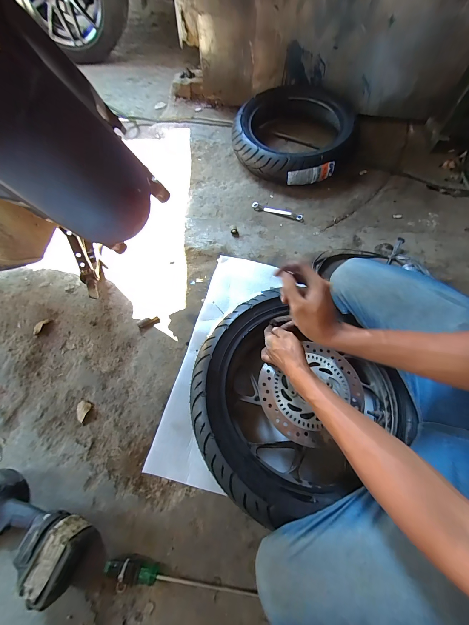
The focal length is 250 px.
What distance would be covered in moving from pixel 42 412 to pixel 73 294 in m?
0.37

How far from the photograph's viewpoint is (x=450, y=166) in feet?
3.19

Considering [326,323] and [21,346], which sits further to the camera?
[21,346]

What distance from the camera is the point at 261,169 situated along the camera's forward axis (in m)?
0.95

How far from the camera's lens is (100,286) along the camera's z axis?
2.751 ft

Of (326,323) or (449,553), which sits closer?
(449,553)

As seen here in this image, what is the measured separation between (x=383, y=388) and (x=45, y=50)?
786mm

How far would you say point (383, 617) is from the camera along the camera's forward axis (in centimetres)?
29.7

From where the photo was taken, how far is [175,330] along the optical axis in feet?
2.51

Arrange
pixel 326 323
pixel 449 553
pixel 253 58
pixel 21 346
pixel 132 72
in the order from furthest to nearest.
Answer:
pixel 132 72 > pixel 253 58 > pixel 21 346 > pixel 326 323 > pixel 449 553

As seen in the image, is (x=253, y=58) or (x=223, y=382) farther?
(x=253, y=58)

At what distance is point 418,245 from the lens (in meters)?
0.85

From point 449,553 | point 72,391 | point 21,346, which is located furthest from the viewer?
point 21,346

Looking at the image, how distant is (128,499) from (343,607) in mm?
456

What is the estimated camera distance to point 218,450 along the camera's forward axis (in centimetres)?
45.6

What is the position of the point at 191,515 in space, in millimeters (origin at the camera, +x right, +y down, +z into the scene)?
(-95, 447, 545)

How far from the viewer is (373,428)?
1.097 feet

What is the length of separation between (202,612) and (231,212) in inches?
42.29

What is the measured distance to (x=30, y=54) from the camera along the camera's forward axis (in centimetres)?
29.5

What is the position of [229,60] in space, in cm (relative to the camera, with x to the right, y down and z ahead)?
(-2.4, -111.8, 110.2)

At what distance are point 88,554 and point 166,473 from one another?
0.19m

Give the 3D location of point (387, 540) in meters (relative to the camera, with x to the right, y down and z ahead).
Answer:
(0.210, 0.312, 0.340)

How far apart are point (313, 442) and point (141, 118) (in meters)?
1.59
